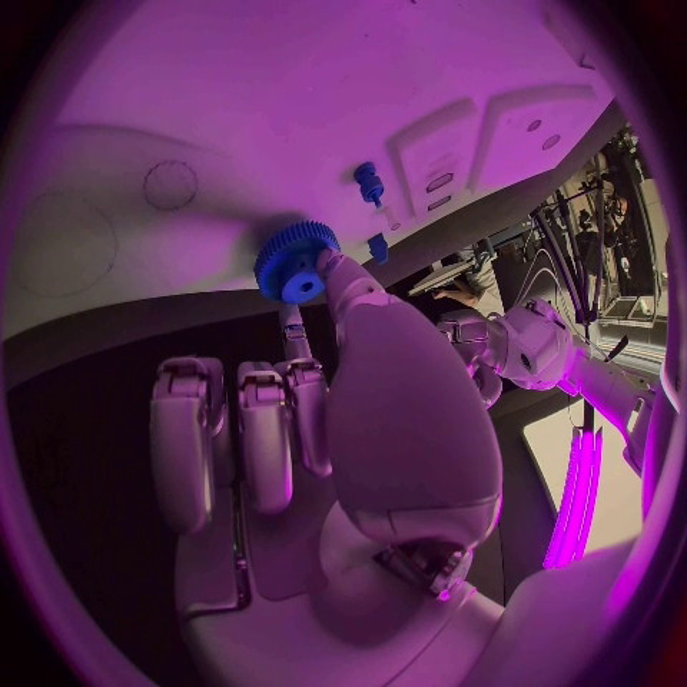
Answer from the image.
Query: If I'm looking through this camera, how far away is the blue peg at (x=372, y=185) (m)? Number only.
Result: 0.094
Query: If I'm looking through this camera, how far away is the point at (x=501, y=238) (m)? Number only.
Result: 0.844
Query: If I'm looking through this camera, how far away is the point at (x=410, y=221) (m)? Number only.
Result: 0.188
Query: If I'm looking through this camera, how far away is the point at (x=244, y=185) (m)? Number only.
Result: 0.073
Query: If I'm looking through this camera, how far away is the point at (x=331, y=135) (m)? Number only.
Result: 0.068
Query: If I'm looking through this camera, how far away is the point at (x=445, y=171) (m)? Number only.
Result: 0.104
